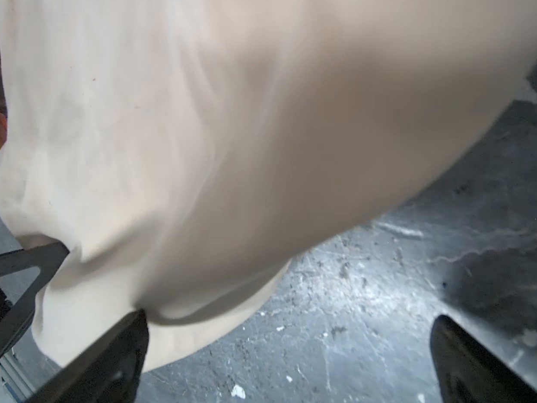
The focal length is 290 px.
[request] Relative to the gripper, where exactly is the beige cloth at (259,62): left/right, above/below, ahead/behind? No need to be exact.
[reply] 1 centimetre to the left, 7 centimetres up and 6 centimetres forward in the gripper frame.
